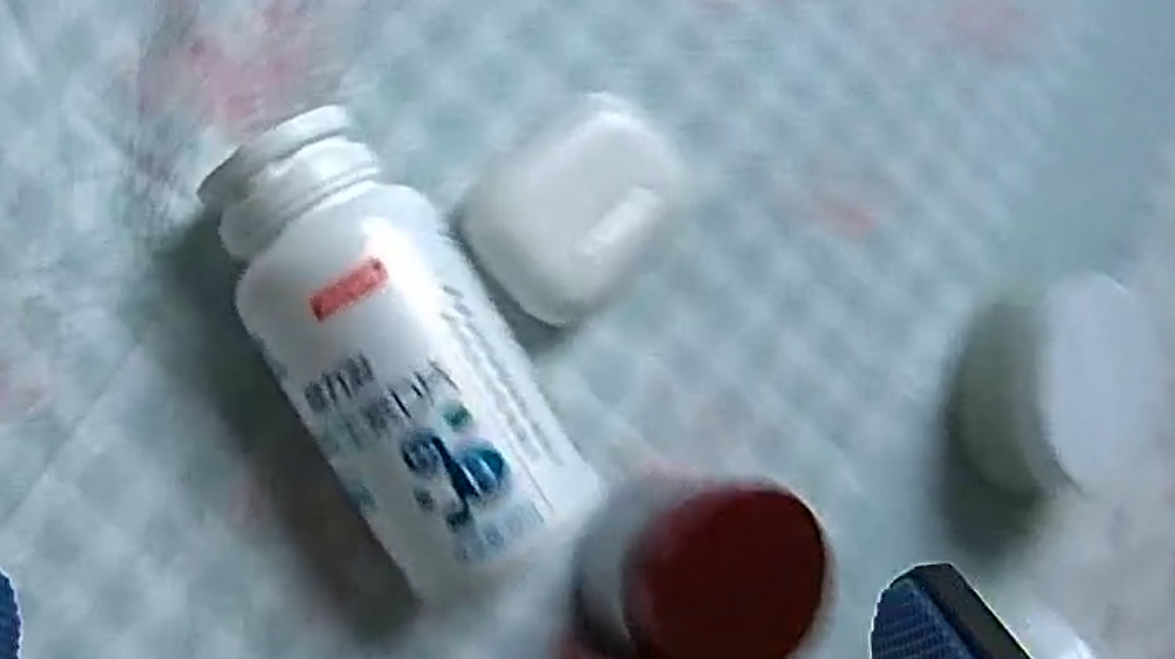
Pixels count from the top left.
Q1. In the camera image, which way does the gripper travel when it goes straight from the white bottle seen at (362,300) over to the red lid: right or left?
A1. right

Q2. For someone facing the camera, would it be right to tell them the white bottle seen at (362,300) is on their right compared to the red lid?
A2. yes

Q3. Reading the photo row by row from the top, which of the red lid or the white bottle seen at (362,300) would you reach first?
A3. the white bottle

